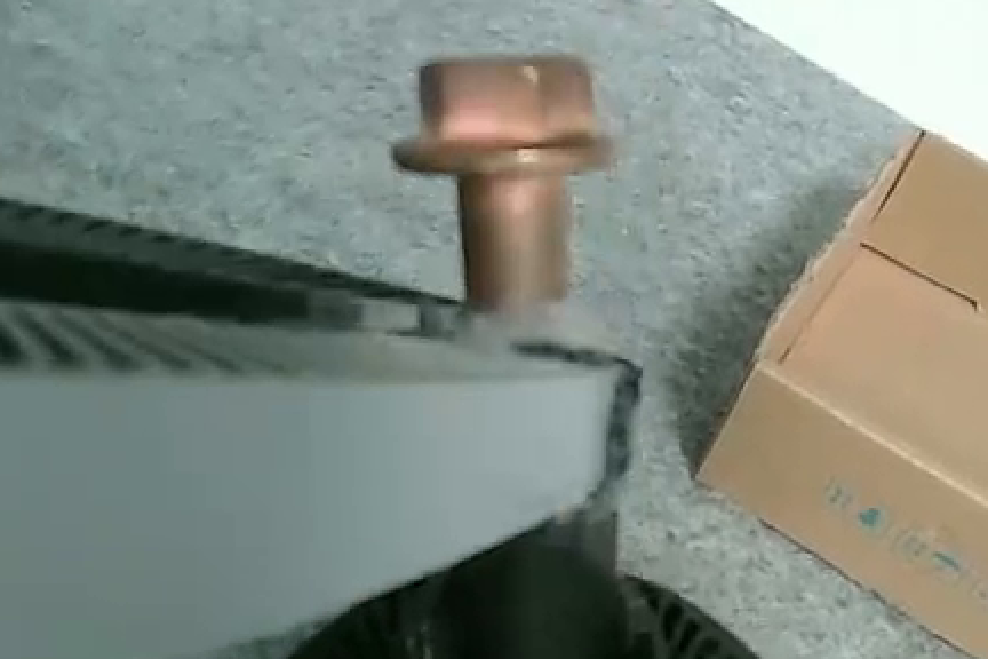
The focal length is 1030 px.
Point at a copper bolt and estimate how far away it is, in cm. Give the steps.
Position in the image: (506, 122)
Opposite edges: (502, 58), (502, 310)
Size in the image = 310 - 58 = 252 px
Real size ≈ 2.4 cm
Depth = focal length × real size / size in the image = 1030 × 2.4 / 252 = 9.8 cm
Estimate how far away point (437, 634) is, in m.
0.111
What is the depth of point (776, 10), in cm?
49.1
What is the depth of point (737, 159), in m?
0.417
